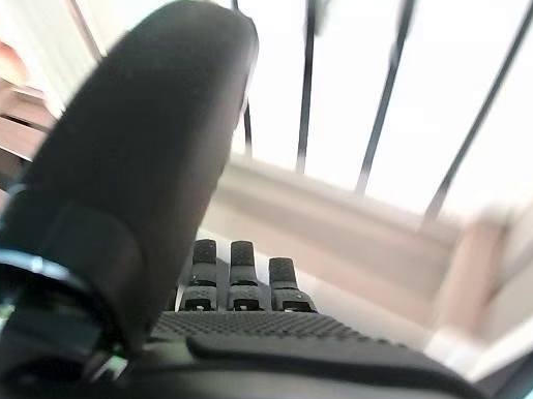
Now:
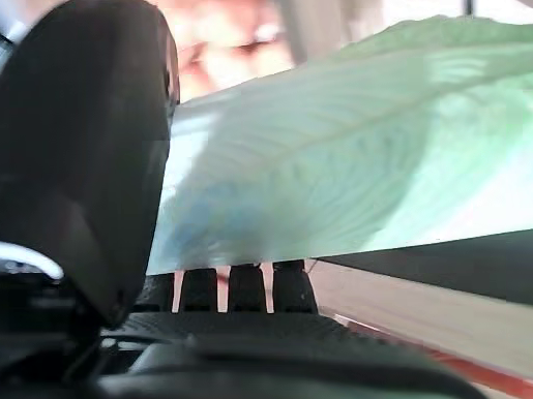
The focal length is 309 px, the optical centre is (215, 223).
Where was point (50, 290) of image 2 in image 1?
on the gripper
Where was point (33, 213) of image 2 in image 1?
on the gripper
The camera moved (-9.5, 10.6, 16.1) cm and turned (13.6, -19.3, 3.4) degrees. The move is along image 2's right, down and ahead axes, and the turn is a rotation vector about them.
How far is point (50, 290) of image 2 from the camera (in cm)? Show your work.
Same point in image 1: it moves with the camera, so can't triangulate
Estimated depth ≈ 5.1 cm
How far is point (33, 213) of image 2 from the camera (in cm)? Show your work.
Same point in image 1: it moves with the camera, so can't triangulate
Estimated depth ≈ 4.7 cm
